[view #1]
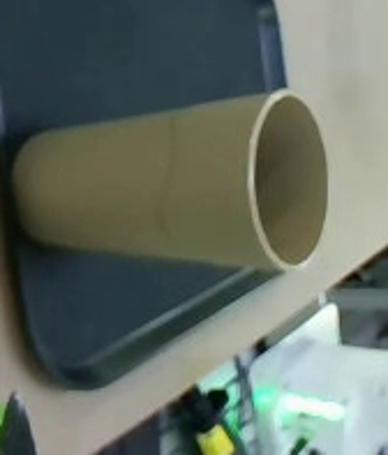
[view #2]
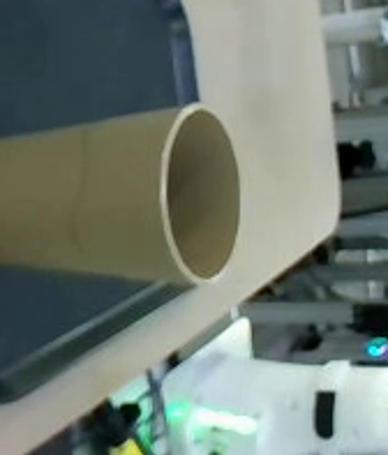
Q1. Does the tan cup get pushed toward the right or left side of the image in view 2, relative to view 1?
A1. Left.

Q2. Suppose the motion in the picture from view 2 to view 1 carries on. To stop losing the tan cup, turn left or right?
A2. Right.

